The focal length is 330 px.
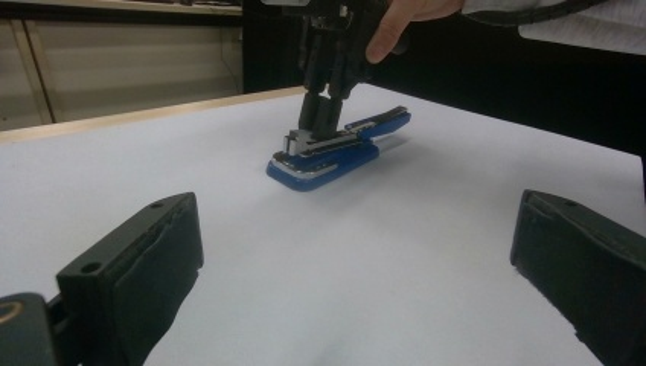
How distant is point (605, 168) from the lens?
0.442 m

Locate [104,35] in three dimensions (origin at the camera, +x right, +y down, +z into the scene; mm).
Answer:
(-847, -571, 1269)

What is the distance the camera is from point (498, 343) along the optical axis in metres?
0.182

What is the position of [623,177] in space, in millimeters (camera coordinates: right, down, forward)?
(386, -7, 421)

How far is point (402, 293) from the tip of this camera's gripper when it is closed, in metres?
0.118

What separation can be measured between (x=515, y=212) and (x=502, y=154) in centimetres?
15.5

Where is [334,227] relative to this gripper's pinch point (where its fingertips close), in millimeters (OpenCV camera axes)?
(-1, 27, 144)

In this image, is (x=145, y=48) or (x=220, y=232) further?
(x=145, y=48)

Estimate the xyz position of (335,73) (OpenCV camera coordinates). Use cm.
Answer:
(1.1, -9.8, 29.7)

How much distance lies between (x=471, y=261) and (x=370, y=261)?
77 mm

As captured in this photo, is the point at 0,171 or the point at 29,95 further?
the point at 29,95

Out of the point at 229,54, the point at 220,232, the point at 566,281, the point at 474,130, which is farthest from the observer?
the point at 229,54

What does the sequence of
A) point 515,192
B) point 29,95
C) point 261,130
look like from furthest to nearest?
point 29,95 → point 261,130 → point 515,192

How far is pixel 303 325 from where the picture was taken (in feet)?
0.588

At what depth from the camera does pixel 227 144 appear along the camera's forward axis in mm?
366

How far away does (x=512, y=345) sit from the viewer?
0.599ft

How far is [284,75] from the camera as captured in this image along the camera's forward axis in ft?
4.795

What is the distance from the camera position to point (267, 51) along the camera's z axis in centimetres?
149.3

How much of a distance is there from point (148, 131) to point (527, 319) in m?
0.387

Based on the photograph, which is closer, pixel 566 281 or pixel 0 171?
pixel 566 281

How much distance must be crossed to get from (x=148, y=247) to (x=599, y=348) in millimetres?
96

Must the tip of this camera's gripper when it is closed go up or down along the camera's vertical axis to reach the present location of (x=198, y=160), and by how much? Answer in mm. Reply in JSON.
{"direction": "up", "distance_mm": 30}

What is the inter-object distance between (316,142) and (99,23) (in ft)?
4.501

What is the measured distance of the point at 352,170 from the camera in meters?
0.348

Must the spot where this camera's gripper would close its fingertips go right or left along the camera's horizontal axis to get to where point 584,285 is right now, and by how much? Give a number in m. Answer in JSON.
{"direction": "right", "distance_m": 0.047}

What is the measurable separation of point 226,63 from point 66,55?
0.653m

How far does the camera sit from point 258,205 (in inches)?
10.76
